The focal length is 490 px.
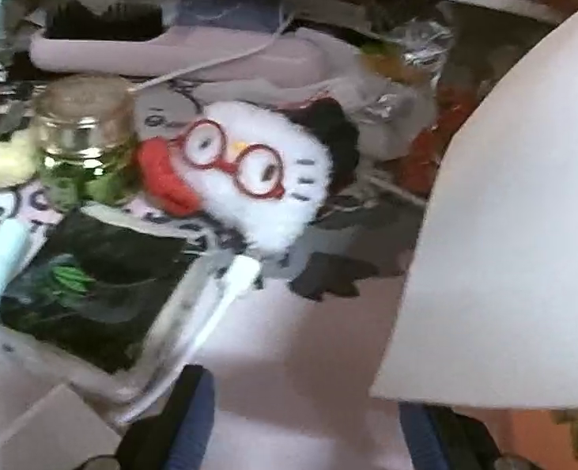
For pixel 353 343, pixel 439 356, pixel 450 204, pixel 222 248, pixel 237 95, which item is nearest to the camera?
pixel 439 356

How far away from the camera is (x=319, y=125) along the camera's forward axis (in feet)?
0.74

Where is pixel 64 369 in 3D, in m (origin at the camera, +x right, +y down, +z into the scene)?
(-0.068, 0.040, 0.130)

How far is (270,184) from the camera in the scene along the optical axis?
0.17 m

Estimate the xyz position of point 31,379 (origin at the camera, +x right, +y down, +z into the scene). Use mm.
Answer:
(-85, 46, 138)

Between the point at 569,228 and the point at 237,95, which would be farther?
the point at 237,95

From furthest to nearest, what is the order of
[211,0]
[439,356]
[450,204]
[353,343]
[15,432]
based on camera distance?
[211,0]
[353,343]
[15,432]
[450,204]
[439,356]

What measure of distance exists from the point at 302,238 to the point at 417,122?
124 millimetres

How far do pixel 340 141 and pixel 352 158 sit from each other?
1.0cm

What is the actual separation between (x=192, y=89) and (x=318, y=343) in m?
0.18

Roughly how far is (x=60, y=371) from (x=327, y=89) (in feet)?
0.72

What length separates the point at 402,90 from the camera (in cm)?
29.3

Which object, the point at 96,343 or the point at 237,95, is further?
the point at 237,95

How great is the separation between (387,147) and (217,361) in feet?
0.52

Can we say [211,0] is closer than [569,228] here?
No

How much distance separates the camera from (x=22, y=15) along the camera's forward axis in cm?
32.0

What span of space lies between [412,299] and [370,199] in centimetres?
16.1

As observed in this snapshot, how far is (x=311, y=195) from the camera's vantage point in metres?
0.18

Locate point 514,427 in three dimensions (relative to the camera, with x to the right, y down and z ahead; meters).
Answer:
(0.076, 0.065, 0.141)

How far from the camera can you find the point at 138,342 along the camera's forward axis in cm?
13.9

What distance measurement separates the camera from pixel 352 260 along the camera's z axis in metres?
0.20

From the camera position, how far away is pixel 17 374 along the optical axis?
0.452ft

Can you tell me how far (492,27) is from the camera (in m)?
0.34
